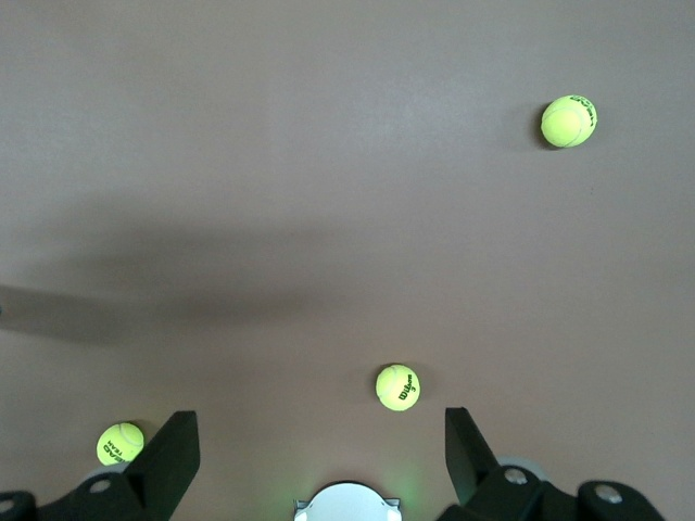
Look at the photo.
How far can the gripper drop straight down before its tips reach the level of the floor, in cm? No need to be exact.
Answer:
48
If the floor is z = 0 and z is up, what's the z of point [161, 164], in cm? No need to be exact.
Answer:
0
